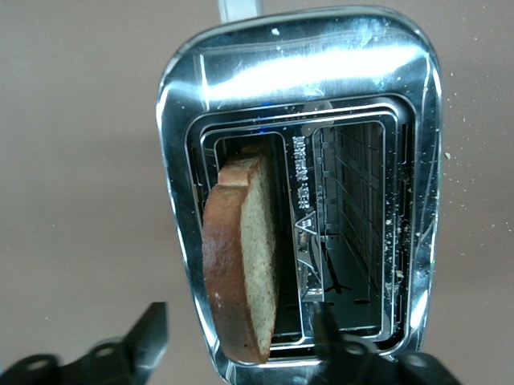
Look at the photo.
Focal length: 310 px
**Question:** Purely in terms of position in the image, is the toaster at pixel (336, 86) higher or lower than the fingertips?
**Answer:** higher

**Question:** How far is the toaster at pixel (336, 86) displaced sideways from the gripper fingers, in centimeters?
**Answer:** 5 cm to the right

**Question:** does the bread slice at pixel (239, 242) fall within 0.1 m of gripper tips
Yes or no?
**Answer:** yes

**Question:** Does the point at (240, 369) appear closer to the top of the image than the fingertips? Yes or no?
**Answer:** no

